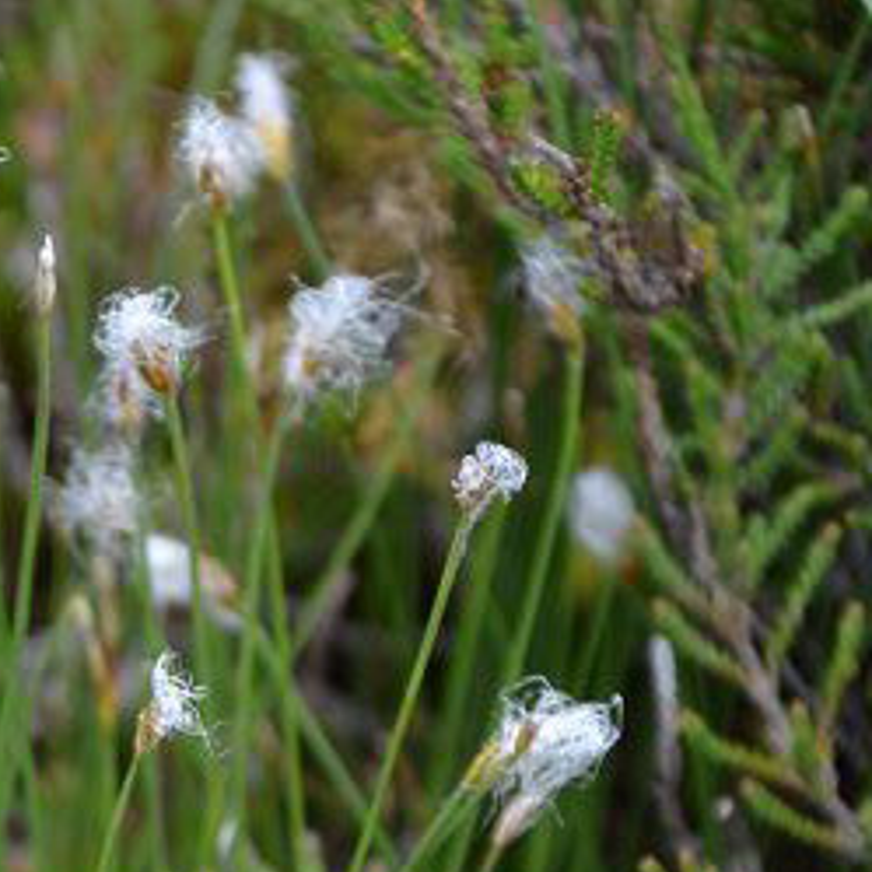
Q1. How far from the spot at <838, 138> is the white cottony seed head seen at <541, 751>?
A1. about 75 mm

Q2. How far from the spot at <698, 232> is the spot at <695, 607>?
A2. about 35 mm

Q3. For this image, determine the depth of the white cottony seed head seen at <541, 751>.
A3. about 326 mm

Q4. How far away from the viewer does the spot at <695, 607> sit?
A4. about 356 mm

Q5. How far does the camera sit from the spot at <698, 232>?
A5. about 343 mm

